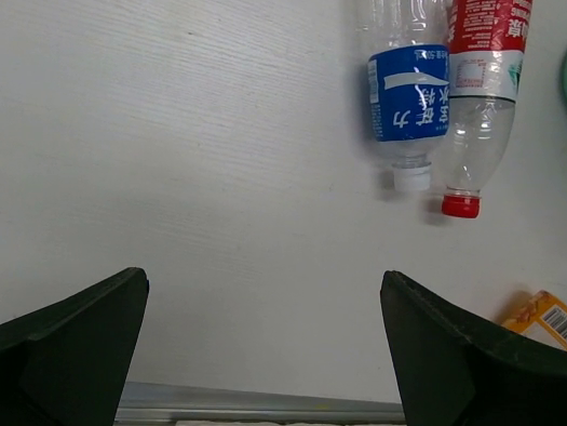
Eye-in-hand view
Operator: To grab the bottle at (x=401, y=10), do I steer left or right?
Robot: Relative to the end effector, the bottle at (x=401, y=10) falls on the right.
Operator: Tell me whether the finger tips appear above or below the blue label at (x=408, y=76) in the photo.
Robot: In the photo, the finger tips are below the blue label at (x=408, y=76).
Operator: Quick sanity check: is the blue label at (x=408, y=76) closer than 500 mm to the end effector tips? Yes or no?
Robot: Yes
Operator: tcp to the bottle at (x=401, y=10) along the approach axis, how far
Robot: Only counting the approach direction, the bottle at (x=401, y=10) is forward of the fingertip plane by 305 mm.
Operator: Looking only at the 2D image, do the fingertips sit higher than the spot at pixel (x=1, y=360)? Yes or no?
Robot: Yes.
